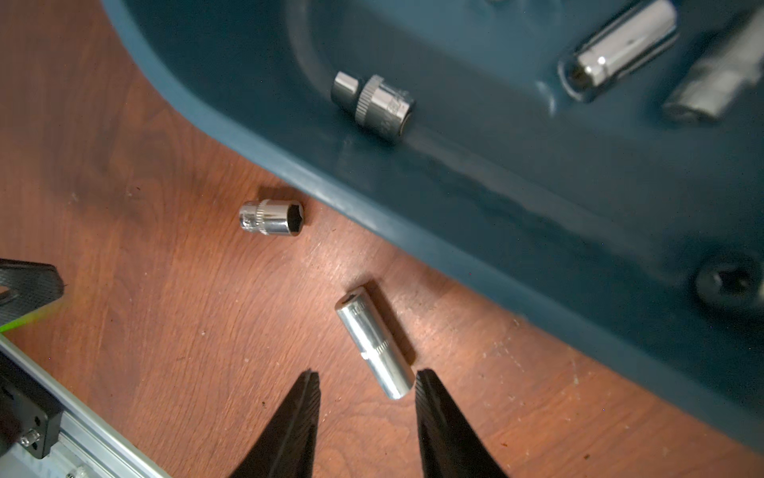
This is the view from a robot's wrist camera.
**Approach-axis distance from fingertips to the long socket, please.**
around 2.4 centimetres

